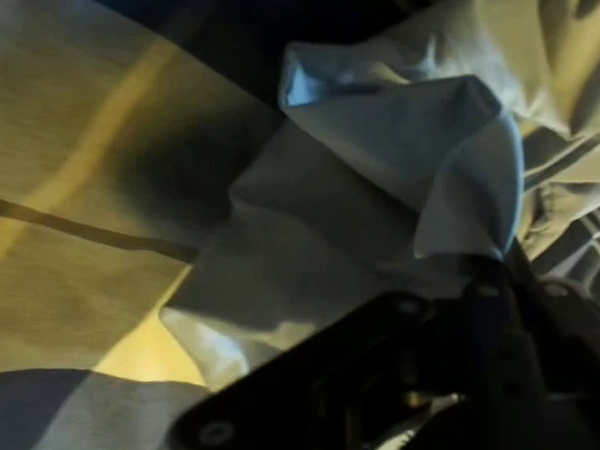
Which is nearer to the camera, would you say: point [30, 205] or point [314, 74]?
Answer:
point [314, 74]
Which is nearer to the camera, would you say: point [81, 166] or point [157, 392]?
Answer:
point [81, 166]
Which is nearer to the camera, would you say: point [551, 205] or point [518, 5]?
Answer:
point [518, 5]
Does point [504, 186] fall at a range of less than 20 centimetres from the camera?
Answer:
yes
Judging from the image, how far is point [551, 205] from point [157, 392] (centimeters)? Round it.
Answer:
approximately 26 centimetres
